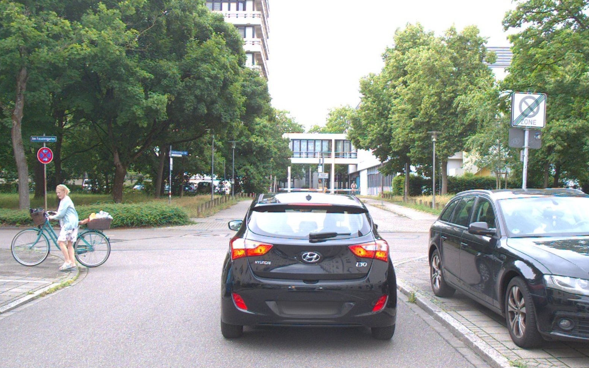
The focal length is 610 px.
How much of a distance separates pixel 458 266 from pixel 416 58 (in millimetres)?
40288

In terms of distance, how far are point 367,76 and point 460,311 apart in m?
47.1

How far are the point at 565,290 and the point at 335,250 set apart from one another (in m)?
2.03

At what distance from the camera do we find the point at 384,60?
5147 cm

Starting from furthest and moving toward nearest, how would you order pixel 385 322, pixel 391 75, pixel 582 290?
pixel 391 75 > pixel 385 322 > pixel 582 290

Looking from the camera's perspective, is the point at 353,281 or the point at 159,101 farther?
the point at 159,101

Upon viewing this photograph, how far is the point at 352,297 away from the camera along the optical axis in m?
5.55

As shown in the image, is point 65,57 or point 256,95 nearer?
point 65,57

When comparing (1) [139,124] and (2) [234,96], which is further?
(2) [234,96]

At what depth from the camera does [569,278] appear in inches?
209

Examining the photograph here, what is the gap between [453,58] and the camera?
1670 inches

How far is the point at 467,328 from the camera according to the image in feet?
21.1

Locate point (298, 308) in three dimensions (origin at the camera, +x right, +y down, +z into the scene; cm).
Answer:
(4, 108, 552)

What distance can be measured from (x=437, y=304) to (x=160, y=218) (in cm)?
1781

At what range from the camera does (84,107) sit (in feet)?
91.2

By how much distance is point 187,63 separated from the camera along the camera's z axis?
28.2m

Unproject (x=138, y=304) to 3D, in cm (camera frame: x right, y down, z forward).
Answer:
(-210, 154, 820)

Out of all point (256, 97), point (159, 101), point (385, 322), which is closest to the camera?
point (385, 322)

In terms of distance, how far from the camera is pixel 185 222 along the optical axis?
25.0 meters

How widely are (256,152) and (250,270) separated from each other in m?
52.2

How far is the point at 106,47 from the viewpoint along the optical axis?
23.3 metres

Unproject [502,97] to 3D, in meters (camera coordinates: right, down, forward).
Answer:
(11.29, -4.51, 33.02)

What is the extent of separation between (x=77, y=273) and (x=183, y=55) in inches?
789
